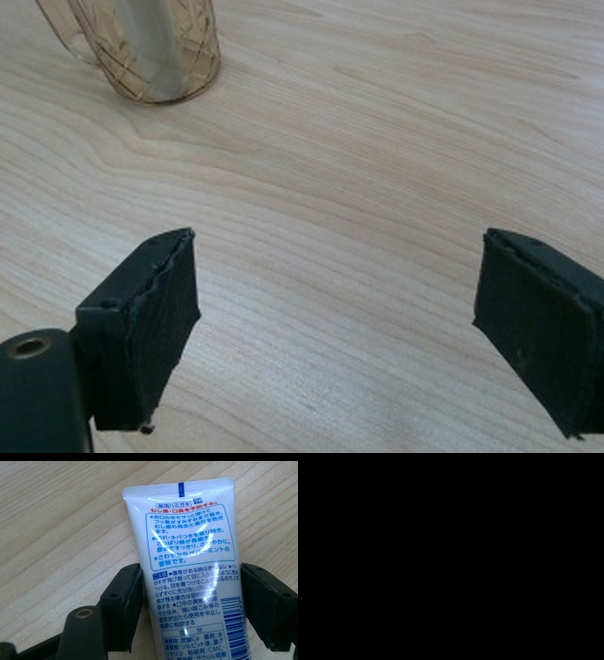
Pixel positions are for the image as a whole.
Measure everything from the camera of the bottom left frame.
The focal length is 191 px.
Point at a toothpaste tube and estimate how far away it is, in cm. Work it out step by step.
Pixel: (191, 570)
Endpoints: (144, 584), (239, 574)
Size in the image = √((239 - 144)² + (584 - 574)²) = 96 px
Physical size ≈ 4.3 cm
Depth = focal length · physical size / size in the image = 191 · 4.3 / 96 = 8.6 cm
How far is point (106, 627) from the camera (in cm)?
6.7
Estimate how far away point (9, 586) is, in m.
0.107
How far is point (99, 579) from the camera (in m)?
0.108
